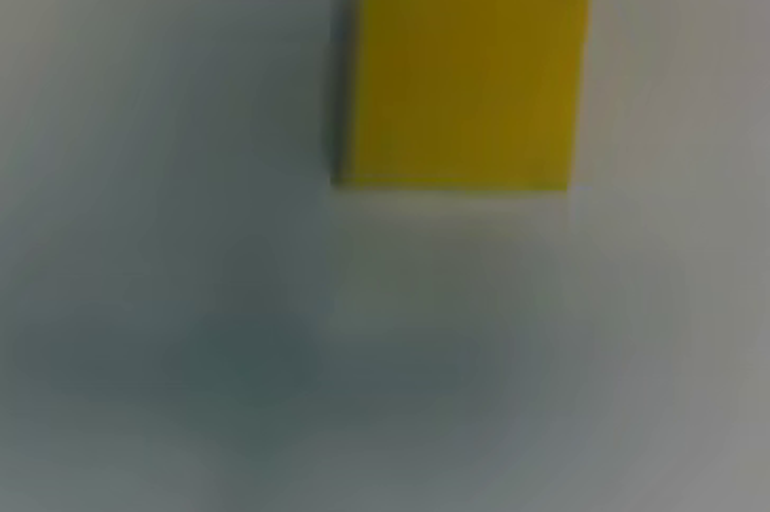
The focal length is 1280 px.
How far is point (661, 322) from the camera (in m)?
0.281
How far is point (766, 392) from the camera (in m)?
0.282
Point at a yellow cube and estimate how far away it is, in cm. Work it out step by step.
Position in the image: (470, 43)
Edges: (353, 65), (579, 82)
Apparent span = √((579 − 353)² + (82 − 65)²) = 227 px
Physical span ≈ 4.2 cm
Depth = focal length × physical span ÷ apparent span = 1280 × 4.2 ÷ 227 = 23.7 cm
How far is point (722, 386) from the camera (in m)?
0.282
